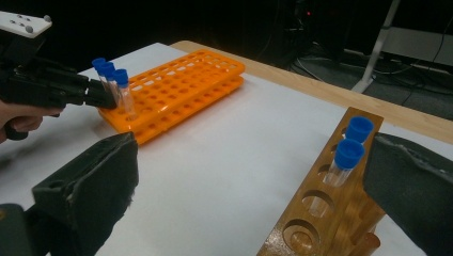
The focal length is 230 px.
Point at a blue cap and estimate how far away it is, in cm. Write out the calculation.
Location: (349, 152)
Edges: (344, 169), (354, 139)
Apparent size = √((354 - 344)² + (169 - 139)²) = 32 px
Physical size ≈ 2.1 cm
Distance = focal length · physical size / apparent size = 230 · 2.1 / 32 = 15.1 cm
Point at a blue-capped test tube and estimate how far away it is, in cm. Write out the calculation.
Location: (120, 73)
Edges: (119, 70), (130, 120)
Apparent size = √((130 - 119)² + (120 - 70)²) = 51 px
Physical size ≈ 6.7 cm
Distance = focal length · physical size / apparent size = 230 · 6.7 / 51 = 30.2 cm
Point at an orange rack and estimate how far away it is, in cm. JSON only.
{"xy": [175, 89], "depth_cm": 37.0}
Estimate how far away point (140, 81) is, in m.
0.391
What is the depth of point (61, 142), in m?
0.356
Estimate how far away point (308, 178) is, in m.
0.183
